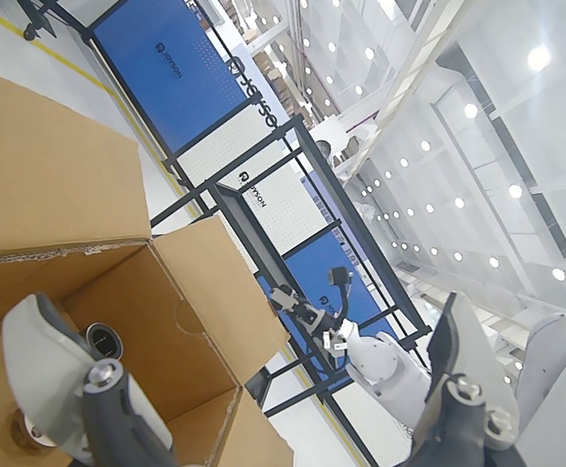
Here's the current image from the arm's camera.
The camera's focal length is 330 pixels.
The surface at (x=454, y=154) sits 6.3 m from the camera.
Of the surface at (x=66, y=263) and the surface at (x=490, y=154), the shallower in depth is the surface at (x=66, y=263).
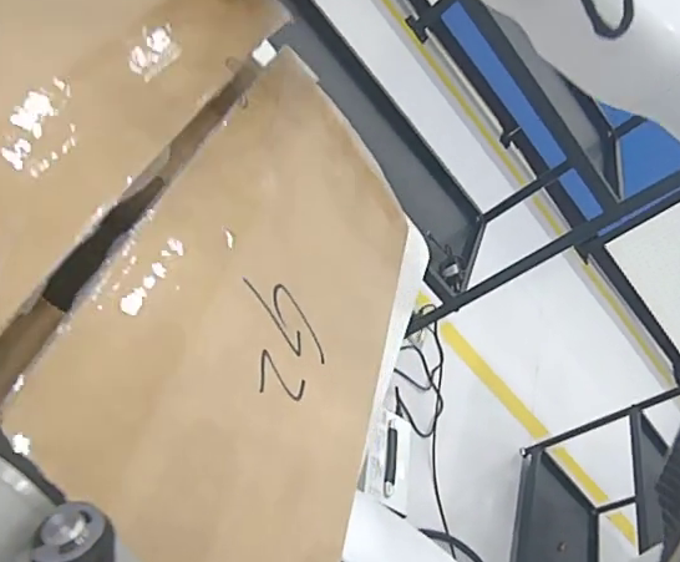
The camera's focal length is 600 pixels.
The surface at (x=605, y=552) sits 1.8 m from the camera.
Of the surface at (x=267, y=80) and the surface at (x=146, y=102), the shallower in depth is the surface at (x=146, y=102).
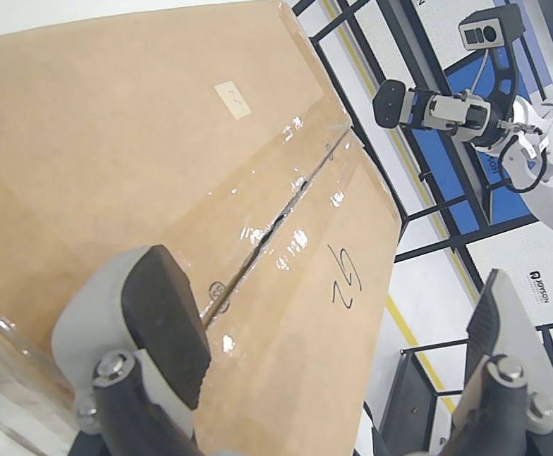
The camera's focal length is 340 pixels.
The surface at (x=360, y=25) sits 2.7 m from the camera.
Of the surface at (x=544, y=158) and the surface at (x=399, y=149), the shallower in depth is the surface at (x=544, y=158).
